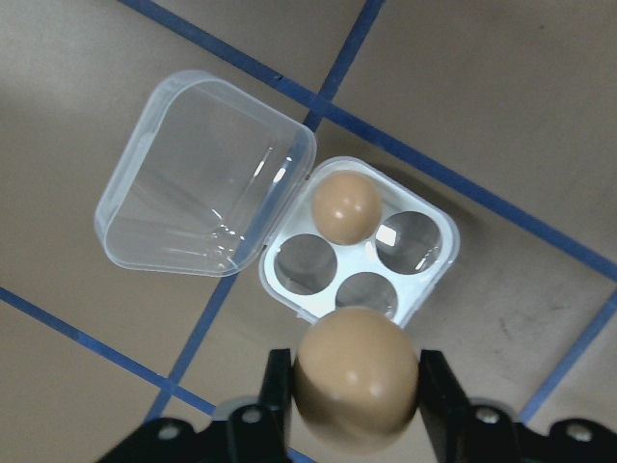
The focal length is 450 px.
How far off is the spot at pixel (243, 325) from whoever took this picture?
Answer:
32.7 centimetres
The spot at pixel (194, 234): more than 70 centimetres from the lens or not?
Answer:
No
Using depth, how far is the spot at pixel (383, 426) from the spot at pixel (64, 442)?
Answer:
34.0 centimetres
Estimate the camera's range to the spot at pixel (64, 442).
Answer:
36.1 centimetres
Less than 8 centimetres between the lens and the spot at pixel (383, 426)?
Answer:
No
